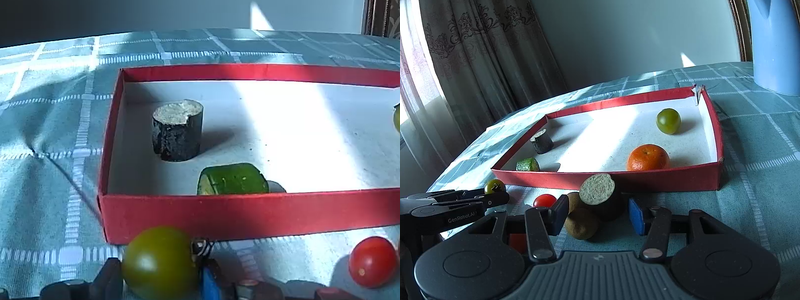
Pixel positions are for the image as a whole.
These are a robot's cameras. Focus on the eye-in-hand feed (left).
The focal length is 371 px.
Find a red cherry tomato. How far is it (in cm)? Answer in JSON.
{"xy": [372, 261], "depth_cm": 15.4}
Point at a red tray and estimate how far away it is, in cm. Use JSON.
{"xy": [273, 211], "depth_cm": 17.9}
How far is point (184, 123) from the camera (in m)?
0.237
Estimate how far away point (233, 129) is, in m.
0.290
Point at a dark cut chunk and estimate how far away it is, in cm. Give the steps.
Position in the image: (177, 130)
Edge pixels: (176, 162), (178, 101)
Size in pixels = √((178 − 176)² + (162 − 101)²) = 61 px
Physical size ≈ 4.3 cm
Distance = focal length × physical size / size in pixels = 371 × 4.3 / 61 = 26.2 cm
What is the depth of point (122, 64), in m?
0.430
